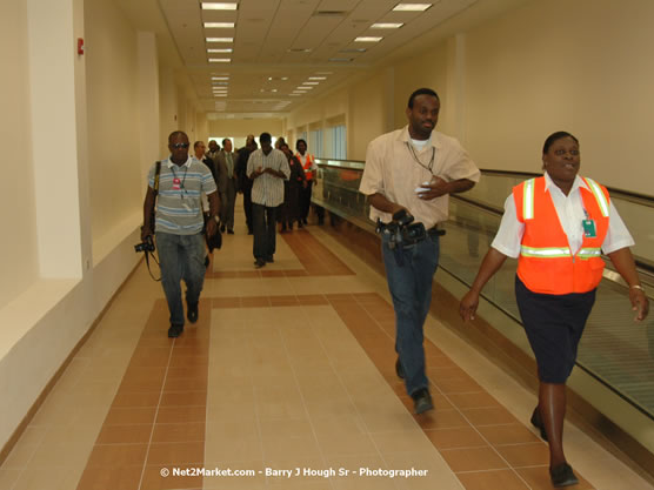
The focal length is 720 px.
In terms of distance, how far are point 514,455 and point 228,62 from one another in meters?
16.7

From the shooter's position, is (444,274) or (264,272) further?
(264,272)

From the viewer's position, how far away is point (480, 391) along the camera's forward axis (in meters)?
4.73

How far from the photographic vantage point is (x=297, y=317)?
685 centimetres

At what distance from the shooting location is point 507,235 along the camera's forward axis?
11.3 feet

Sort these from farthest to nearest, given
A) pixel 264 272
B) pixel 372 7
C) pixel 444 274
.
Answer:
pixel 372 7 > pixel 264 272 > pixel 444 274

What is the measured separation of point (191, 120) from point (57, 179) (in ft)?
83.3

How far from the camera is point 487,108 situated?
46.7ft

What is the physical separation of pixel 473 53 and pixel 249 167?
22.4ft

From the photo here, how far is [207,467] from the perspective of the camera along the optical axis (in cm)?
356

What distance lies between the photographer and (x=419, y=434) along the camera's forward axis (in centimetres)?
402

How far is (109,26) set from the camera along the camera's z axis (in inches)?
397

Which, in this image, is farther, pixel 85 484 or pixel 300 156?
pixel 300 156

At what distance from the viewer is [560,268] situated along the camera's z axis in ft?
10.8

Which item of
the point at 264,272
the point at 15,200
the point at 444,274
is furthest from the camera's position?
the point at 264,272

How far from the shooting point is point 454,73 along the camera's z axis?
15.3 m

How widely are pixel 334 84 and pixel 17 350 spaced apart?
22.6 meters

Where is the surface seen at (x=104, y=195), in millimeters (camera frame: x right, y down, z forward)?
(-2791, -619, 9014)

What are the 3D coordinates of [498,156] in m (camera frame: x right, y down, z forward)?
(3.25, -1.68, 13.76)

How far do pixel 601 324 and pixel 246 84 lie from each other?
2162 cm

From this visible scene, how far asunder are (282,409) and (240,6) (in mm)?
8751

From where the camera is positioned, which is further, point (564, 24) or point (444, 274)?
point (564, 24)

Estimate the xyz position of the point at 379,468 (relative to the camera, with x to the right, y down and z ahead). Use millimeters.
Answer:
(259, 1108, 3581)
